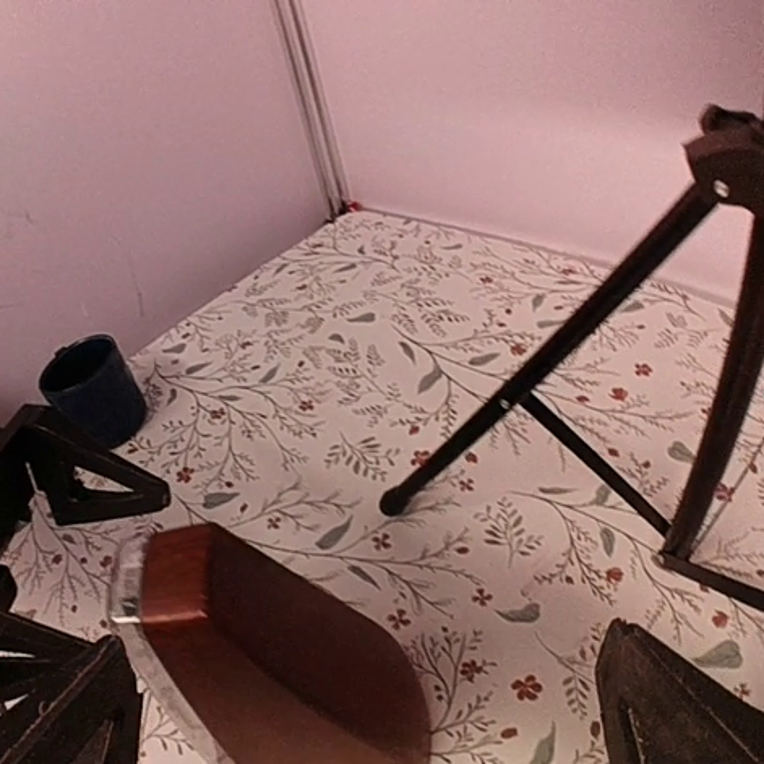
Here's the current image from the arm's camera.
Distance from the fingertips to the stand leg located at (690, 210): 17.9 cm.
